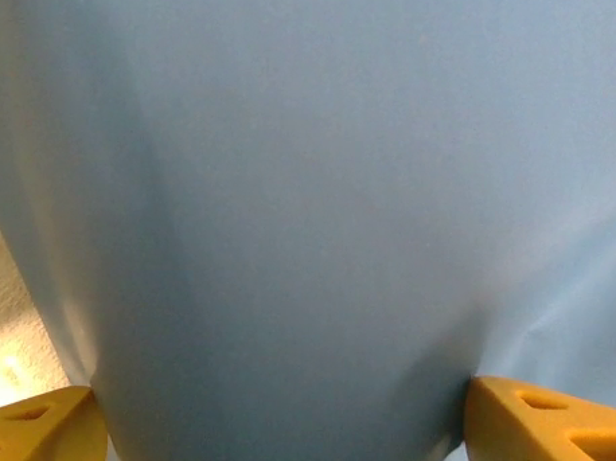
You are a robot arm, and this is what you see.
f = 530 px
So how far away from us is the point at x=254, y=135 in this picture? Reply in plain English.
The point at x=254, y=135 appears at a camera distance of 86 millimetres.

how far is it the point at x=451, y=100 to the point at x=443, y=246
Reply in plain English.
The estimated distance from the point at x=443, y=246 to the point at x=451, y=100 is 29 millimetres.

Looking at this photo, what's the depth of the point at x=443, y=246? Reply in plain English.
Relative to the camera, the point at x=443, y=246 sits at a depth of 104 millimetres.

